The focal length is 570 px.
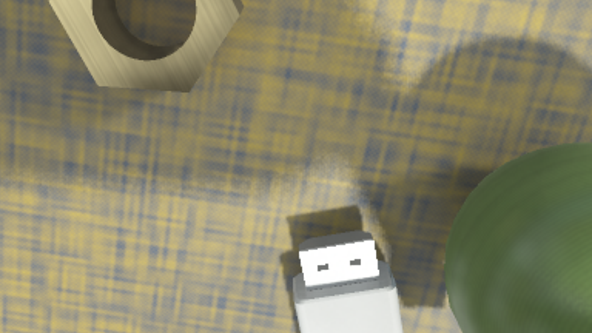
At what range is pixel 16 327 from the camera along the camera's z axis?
122 millimetres

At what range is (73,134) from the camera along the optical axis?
0.350ft

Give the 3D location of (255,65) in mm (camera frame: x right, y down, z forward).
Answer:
(-8, -18, 103)

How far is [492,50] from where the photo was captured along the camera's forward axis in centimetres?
10.4

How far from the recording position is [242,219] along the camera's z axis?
0.376 feet

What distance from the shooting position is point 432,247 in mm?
118

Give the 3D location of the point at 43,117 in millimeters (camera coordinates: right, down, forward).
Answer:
(-48, -9, 105)

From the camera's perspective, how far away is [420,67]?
0.10m

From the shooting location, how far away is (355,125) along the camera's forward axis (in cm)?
10.8

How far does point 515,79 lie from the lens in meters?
0.11
